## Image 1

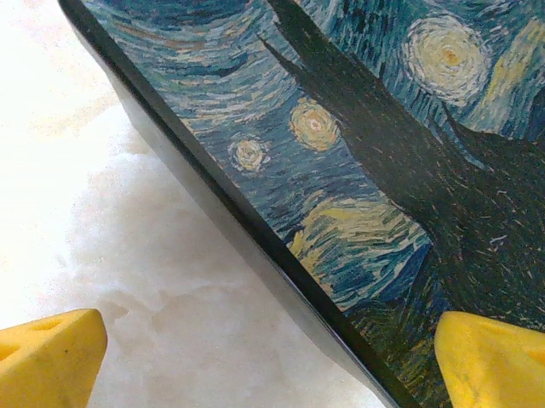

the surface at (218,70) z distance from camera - 103 millimeters
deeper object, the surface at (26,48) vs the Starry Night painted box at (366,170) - the surface at (26,48)
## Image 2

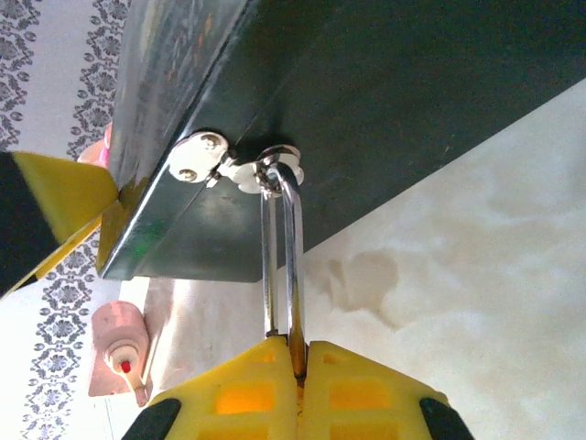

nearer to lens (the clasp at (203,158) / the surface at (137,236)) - the clasp at (203,158)
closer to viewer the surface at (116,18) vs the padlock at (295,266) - the padlock at (295,266)
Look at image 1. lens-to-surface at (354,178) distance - 107 millimeters
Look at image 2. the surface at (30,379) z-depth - 578 millimeters
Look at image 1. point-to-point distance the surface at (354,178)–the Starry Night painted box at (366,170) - 5 millimeters
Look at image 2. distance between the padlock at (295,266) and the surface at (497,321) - 62 millimeters
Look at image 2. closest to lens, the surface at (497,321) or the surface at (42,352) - the surface at (497,321)
